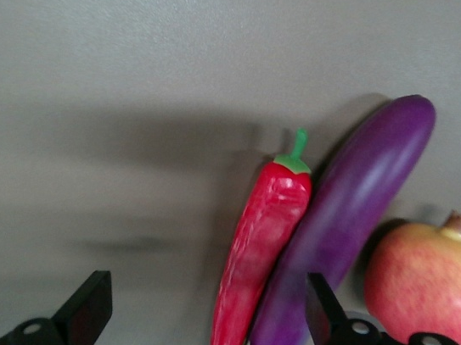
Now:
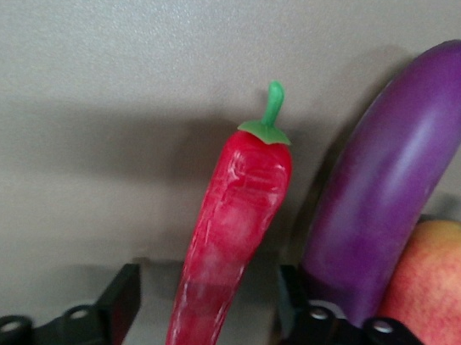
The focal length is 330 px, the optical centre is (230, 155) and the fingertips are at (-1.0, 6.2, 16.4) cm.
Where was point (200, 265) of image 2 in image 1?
[243, 259]
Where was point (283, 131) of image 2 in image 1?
[305, 163]
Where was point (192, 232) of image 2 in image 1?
[235, 233]
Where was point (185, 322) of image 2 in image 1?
[229, 302]
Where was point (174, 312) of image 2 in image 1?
[221, 294]
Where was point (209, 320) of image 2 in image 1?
[248, 299]
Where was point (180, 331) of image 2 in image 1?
[225, 309]
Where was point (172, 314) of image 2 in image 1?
[219, 295]
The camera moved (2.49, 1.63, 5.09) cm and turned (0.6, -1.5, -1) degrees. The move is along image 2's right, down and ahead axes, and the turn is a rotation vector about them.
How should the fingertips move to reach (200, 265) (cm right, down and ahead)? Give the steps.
In image 1: (243, 259)
Lens distortion: small
Corrected for the turn = (243, 259) rotated by (-0.6, 1.5, 1) degrees = (250, 263)
Disparity in x = 250 - 200 = 50 px
Pixels from centre = 250 - 230 = 20 px
Depth = (focal length * move right - pixels from centre * move ahead) / disparity = (330 * 2.49 - 20 * 5.09) / 50 = (821.7 - 101.8) / 50 = 719.9 / 50 = 14.4 cm
Right of the camera = (x - centre x) * depth / focal length = (200 - 230) * 14.4 / 330 = -1.3 cm
Down from the camera = (y - centre y) * depth / focal length = (265 - 155) * 14.4 / 330 = 4.8 cm
From the fingertips = (right, down, depth) - fingertips = (-1.3, 4.8, 14.4) - (-1.0, 6.2, 16.4) = (-0.3, -1.4, -2.0) cm
Between the fingers? maybe
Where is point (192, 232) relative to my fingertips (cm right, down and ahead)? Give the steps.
In image 1: (235, 233)
Lens distortion: small
Corrected for the turn = (235, 233) rotated by (-0.6, 1.5, 1) degrees = (242, 237)
Disparity in x = 242 - 192 = 50 px
Pixels from centre = 242 - 230 = 12 px
Depth = (focal length * move right - pixels from centre * move ahead) / disparity = (330 * 2.49 - 12 * 5.09) / 50 = (821.7 - 61.08) / 50 = 760.62 / 50 = 15.2 cm
Right of the camera = (x - centre x) * depth / focal length = (192 - 230) * 15.2 / 330 = -1.8 cm
Down from the camera = (y - centre y) * depth / focal length = (232 - 155) * 15.2 / 330 = 3.5 cm
From the fingertips = (right, down, depth) - fingertips = (-1.8, 3.5, 15.2) - (-1.0, 6.2, 16.4) = (-0.8, -2.7, -1.2) cm
Between the fingers? no
